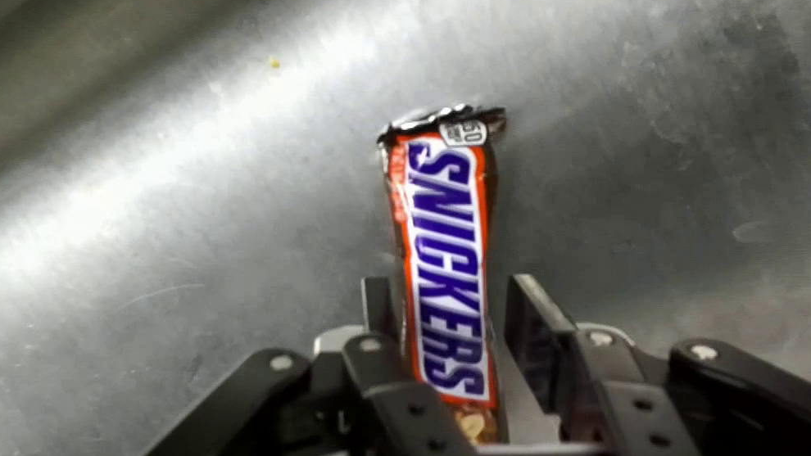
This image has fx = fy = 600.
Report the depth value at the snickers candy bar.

17 cm

